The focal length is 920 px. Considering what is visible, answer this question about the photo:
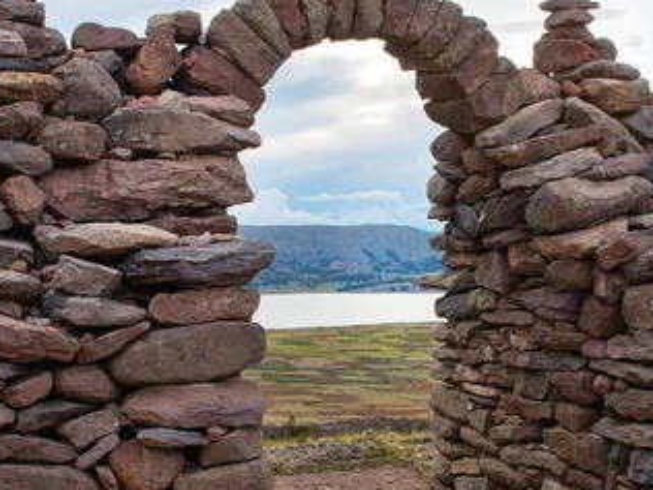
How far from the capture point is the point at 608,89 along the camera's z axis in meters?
10.9

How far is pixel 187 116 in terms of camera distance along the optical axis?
296 inches

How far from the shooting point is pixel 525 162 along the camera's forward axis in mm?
10399

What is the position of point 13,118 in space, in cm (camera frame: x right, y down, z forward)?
(-233, -94, 700)

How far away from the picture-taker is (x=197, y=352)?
6.82 meters

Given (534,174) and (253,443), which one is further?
(534,174)

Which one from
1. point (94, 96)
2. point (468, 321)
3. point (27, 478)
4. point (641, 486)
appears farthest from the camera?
point (468, 321)

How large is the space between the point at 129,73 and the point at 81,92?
619 mm

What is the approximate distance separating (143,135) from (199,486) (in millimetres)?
2787

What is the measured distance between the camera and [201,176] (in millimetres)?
7387

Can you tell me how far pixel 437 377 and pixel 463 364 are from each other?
62cm

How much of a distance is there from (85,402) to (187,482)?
92 centimetres

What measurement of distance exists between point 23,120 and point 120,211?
97 centimetres

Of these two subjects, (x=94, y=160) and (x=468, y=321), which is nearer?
(x=94, y=160)

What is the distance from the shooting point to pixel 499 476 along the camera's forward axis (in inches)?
427

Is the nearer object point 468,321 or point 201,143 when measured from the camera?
point 201,143

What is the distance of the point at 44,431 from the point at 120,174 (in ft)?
6.72

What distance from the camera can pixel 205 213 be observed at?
750cm

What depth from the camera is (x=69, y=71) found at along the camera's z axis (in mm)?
7431

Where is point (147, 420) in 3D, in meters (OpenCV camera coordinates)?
(-1.27, 1.26, 6.60)

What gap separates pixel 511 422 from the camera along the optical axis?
10.6m

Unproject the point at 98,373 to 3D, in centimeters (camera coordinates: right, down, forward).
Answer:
(-161, 91, 656)

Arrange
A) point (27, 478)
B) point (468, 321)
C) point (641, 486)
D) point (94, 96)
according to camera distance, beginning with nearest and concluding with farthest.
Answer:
point (27, 478)
point (94, 96)
point (641, 486)
point (468, 321)
